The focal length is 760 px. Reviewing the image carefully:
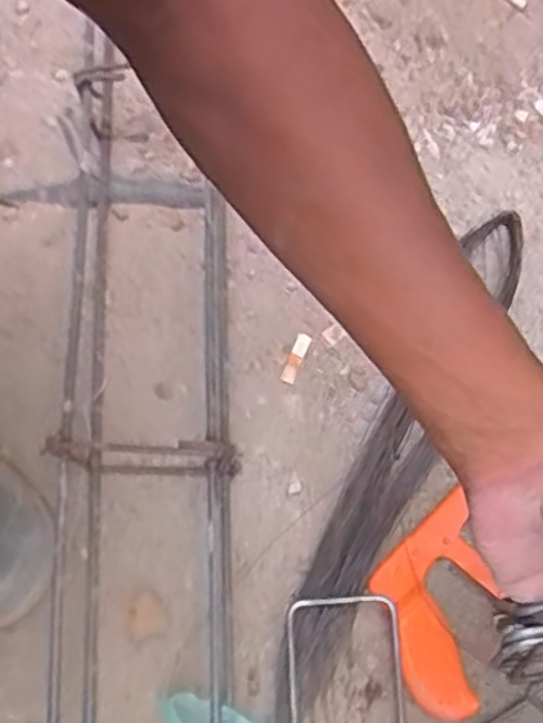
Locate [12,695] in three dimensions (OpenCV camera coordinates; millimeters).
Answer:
(-169, 217, 484)

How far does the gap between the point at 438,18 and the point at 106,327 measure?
404mm

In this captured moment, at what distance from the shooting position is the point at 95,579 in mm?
514

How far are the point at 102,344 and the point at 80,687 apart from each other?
0.249 metres

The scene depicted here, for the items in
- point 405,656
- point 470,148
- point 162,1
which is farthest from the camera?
point 470,148

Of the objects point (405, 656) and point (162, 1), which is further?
point (405, 656)

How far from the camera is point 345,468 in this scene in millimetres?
541

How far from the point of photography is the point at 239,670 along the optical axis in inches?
18.74

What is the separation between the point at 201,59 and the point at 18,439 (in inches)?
12.90

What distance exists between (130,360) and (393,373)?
29.3cm

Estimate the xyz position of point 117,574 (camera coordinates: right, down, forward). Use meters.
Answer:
(-0.105, 0.147, 0.518)

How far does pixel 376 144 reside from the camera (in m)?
0.325

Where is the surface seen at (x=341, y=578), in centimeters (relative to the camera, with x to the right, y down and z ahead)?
(4.7, 14.6, 49.6)

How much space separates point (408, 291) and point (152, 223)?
0.365 metres

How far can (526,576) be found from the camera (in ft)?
1.135

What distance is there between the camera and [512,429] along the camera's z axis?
326mm

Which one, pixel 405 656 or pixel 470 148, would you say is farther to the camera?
pixel 470 148

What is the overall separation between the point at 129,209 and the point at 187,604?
0.319 m

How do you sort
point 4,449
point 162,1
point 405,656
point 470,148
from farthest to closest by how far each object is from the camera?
point 470,148, point 4,449, point 405,656, point 162,1

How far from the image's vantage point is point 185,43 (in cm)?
33.0

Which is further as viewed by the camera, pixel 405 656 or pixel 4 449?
pixel 4 449

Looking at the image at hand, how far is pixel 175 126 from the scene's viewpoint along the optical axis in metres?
0.364

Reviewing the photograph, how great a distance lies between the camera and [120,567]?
521 mm
